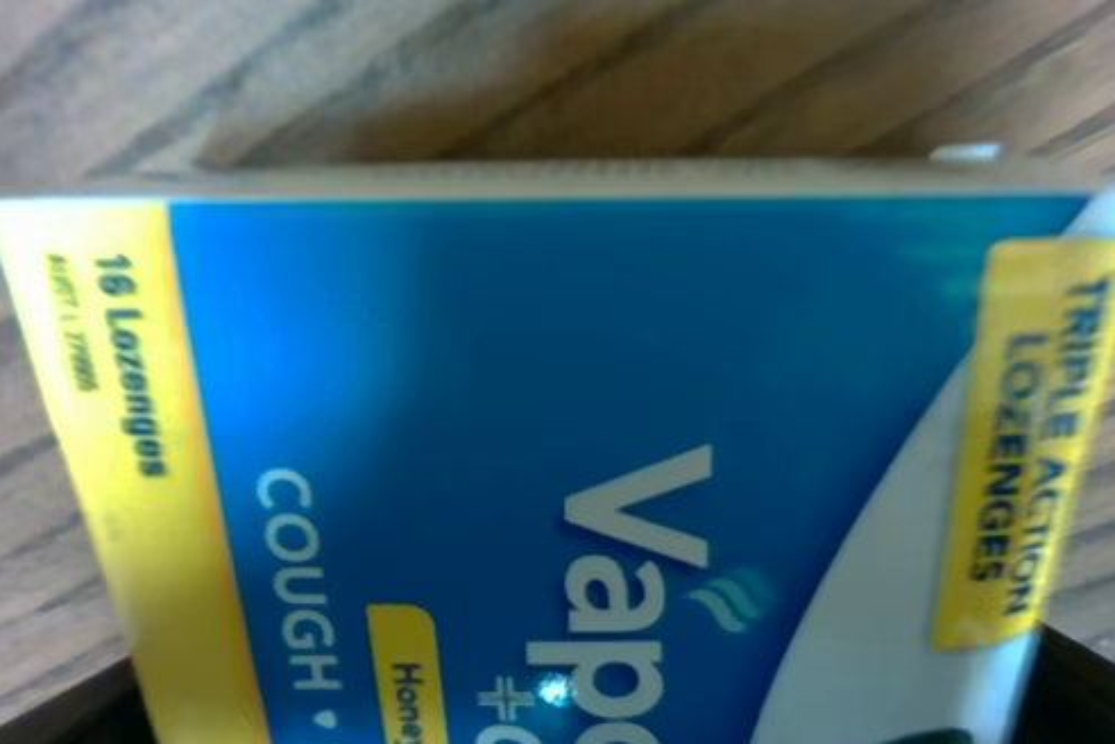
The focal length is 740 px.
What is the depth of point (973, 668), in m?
0.06
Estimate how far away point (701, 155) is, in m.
0.08
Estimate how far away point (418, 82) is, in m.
0.07
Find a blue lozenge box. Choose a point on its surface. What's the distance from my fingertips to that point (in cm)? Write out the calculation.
Where the fingertips would meet: at (605, 639), depth ≈ 9.5 cm
Blue lozenge box: at (576, 450), depth ≈ 5.4 cm
Forward = object depth - fingertip depth = 5.4 - 9.5 = -4.1 cm
Right of the fingertips ≈ -0.2 cm
Down from the fingertips ≈ -2.9 cm
Distance = sqrt(forward^2 + right^2 + down^2) = sqrt((-4.1)^2 + (-0.2)^2 + (-2.9)^2) = 5.0 cm
